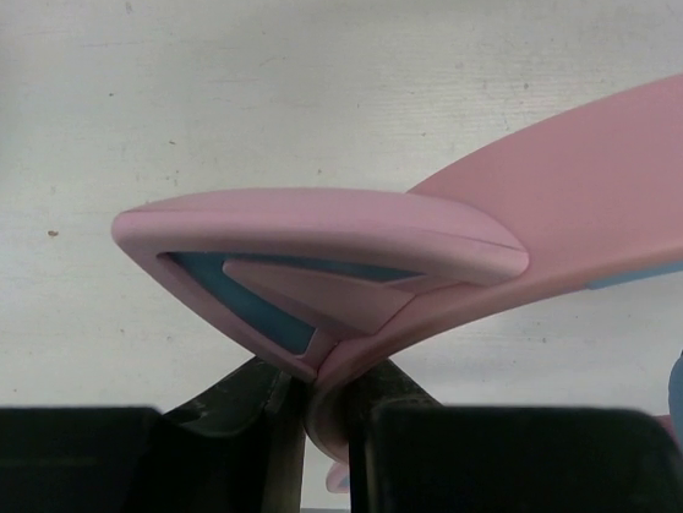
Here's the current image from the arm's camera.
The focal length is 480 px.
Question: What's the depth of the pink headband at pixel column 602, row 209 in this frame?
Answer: Approximately 6.0 centimetres.

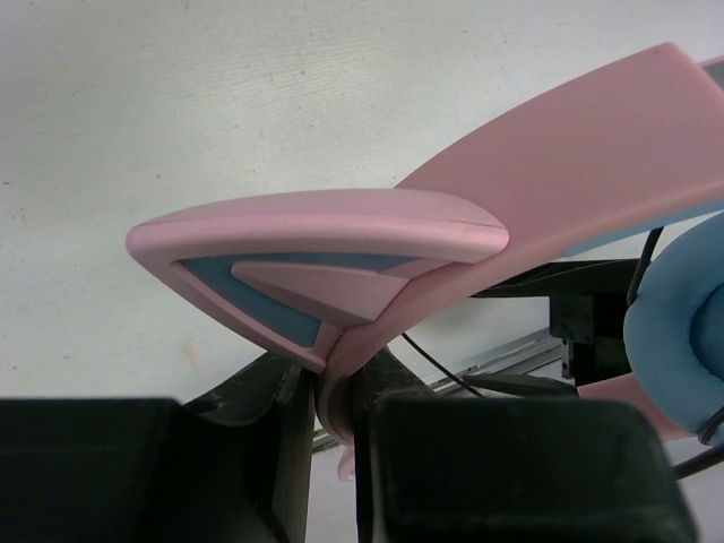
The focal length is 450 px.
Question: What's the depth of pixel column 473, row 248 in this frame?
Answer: Approximately 7.2 centimetres.

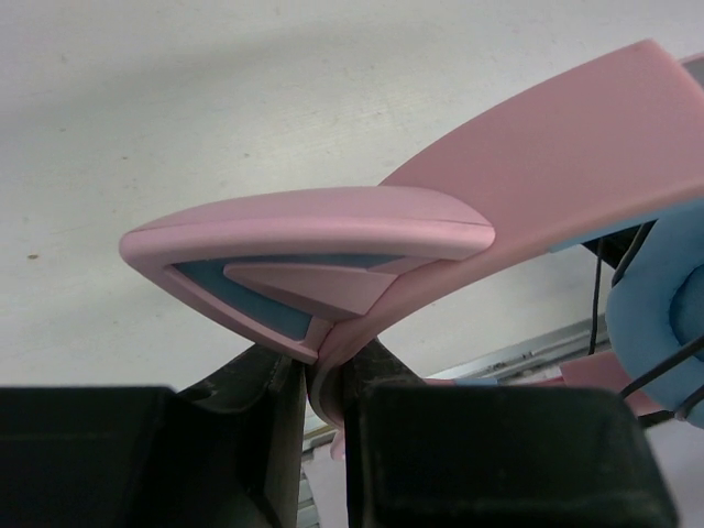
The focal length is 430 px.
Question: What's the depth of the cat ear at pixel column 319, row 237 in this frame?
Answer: Approximately 7.0 centimetres.

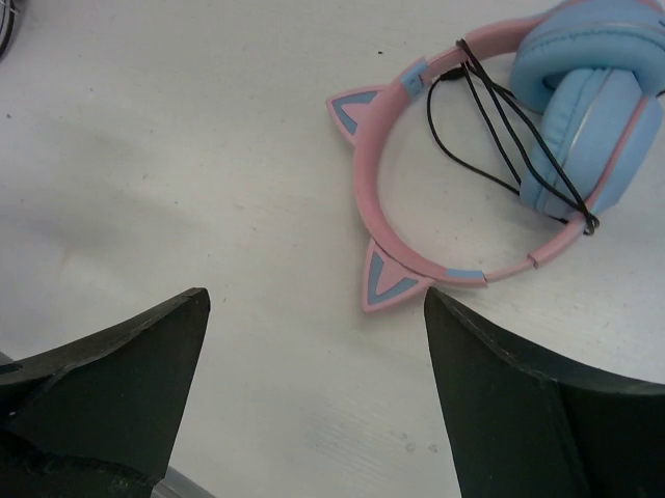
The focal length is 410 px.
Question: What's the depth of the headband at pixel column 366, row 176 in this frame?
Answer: Approximately 29.5 centimetres.

